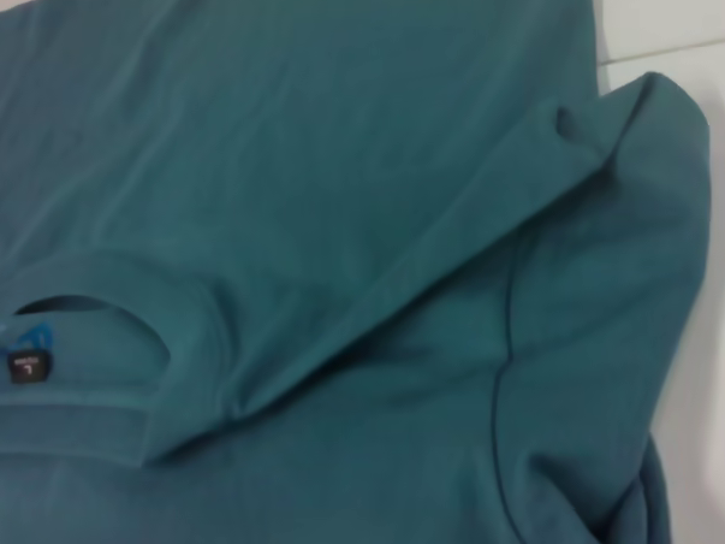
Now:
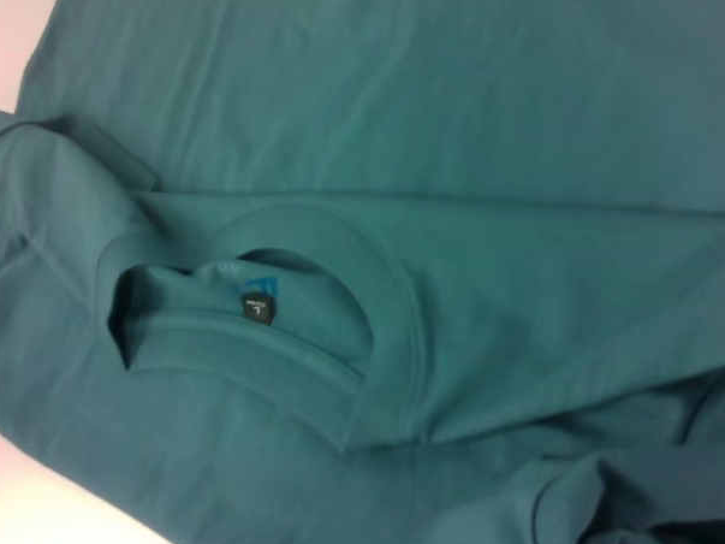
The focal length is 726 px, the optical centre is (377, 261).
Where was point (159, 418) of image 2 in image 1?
out of view
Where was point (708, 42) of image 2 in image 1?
[528, 379]
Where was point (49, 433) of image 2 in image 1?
out of view
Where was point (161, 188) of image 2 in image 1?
out of view
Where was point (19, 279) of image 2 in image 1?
out of view
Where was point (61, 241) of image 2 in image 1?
out of view
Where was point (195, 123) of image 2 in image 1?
out of view
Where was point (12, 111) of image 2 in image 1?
out of view
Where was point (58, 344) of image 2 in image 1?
out of view
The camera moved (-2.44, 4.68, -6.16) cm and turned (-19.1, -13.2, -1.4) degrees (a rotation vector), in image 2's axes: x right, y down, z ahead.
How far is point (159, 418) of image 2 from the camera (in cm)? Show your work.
Same point in image 1: out of view, so can't triangulate
Depth ≈ 37.6 cm
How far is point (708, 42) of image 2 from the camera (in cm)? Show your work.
Same point in image 1: (528, 379)
Lens distortion: small
Corrected for the turn = (528, 379) rotated by (19.1, 13.2, 1.4) degrees = (716, 139)
Disparity in y = 139 - 42 = 97 px
Pixels from centre = 139 - 261 = -122 px
Depth = (focal length × move down - pixels from centre × move ahead) / disparity = (726 × 4.68 - (-122) × (-6.16)) / 97 = (3397.68 - 751.52) / 97 = 2646.16 / 97 = 27.3 cm
